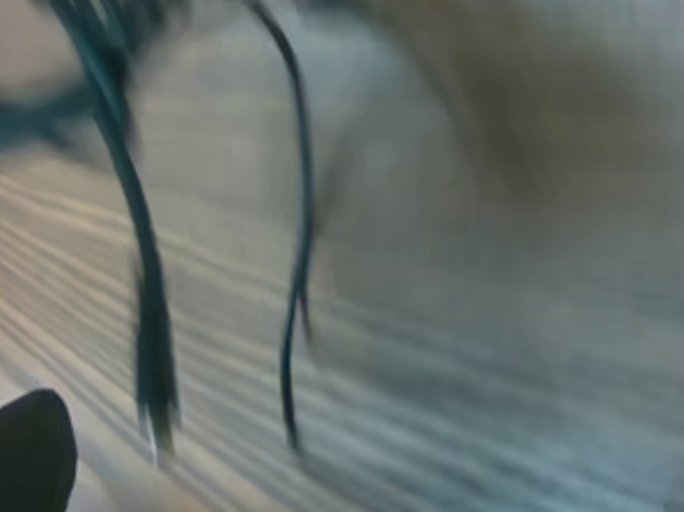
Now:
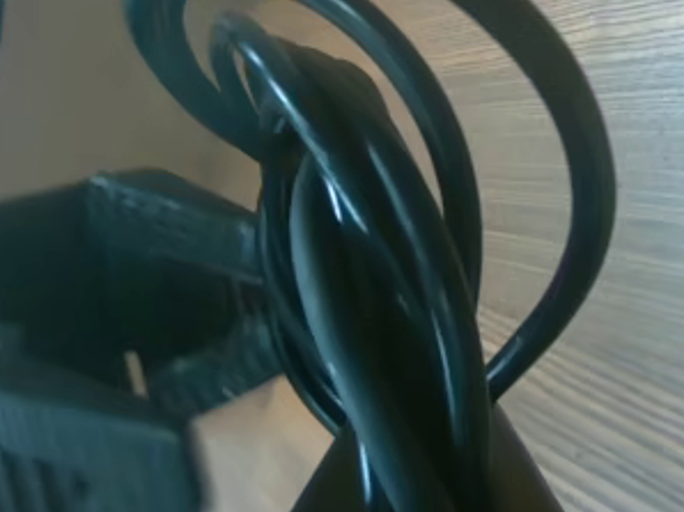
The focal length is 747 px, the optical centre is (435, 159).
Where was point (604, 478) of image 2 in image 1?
[265, 346]
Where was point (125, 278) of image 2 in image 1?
out of view
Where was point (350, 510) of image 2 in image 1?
on the gripper
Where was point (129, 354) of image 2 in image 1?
out of view
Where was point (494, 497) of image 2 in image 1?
on the gripper
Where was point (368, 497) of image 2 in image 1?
on the gripper
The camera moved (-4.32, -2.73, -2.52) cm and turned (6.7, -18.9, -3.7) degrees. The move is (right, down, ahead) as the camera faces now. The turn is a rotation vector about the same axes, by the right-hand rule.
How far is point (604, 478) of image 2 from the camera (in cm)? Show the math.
Same point in image 1: (265, 346)
Lens distortion: small
Without the rotation = (265, 346) rotated by (-6.7, 18.9, 3.7) degrees = (498, 434)
Parallax in x = 498 - 604 = -106 px
Pixels from centre = 498 - 435 = 63 px
Depth = (focal length * move right - pixels from centre * move ahead) / parallax = (747 * (-4.32) - 63 * (-2.52)) / (-106) = (-3227.04 - (-158.76)) / (-106) = -3068.28 / (-106) = 28.9 cm
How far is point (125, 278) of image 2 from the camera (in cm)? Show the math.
Same point in image 1: out of view, so can't triangulate
Estimated depth ≈ 18.0 cm
